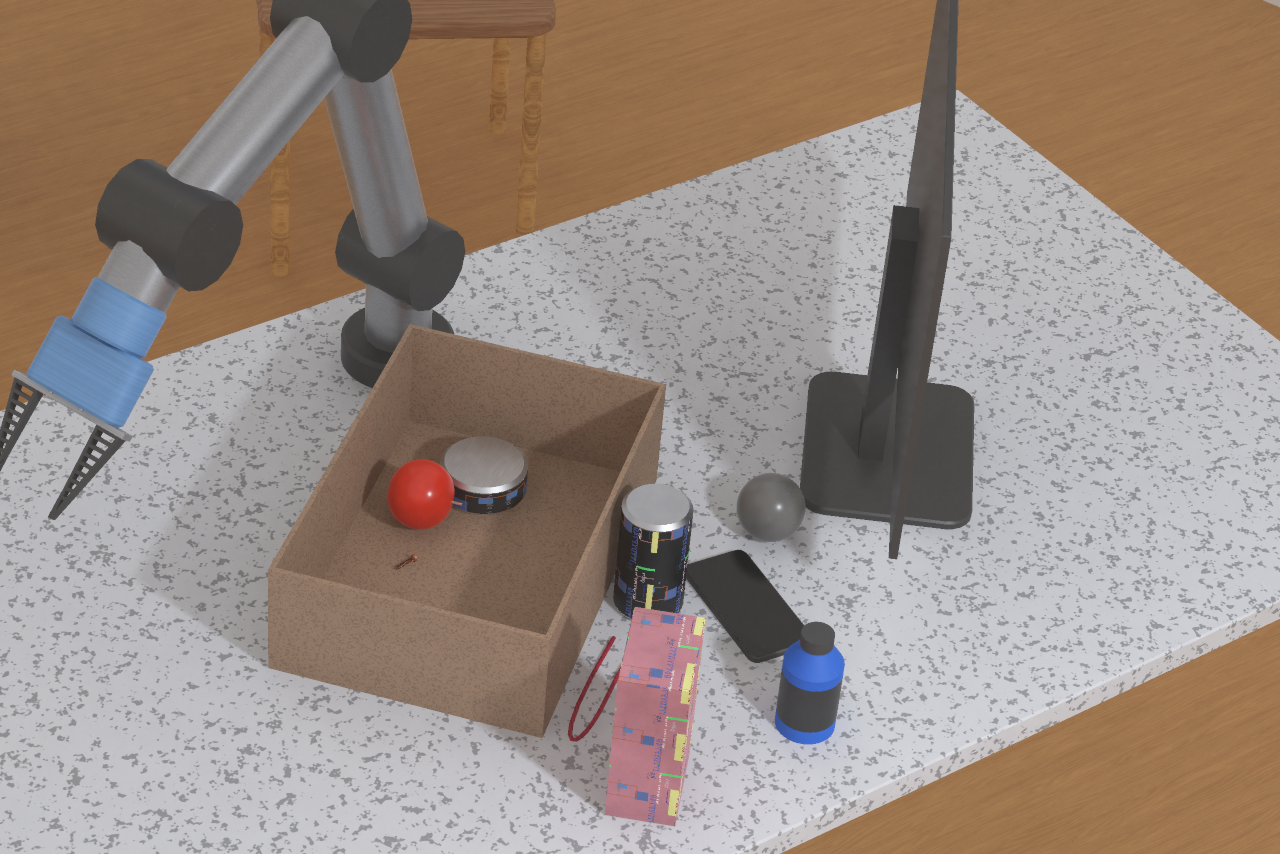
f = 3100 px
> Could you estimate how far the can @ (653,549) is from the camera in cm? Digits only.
283
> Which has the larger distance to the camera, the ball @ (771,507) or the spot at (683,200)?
spot at (683,200)
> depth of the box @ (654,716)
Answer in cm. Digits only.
261
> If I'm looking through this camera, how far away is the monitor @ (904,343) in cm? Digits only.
297
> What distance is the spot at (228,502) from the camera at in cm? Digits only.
298
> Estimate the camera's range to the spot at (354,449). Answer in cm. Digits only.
290
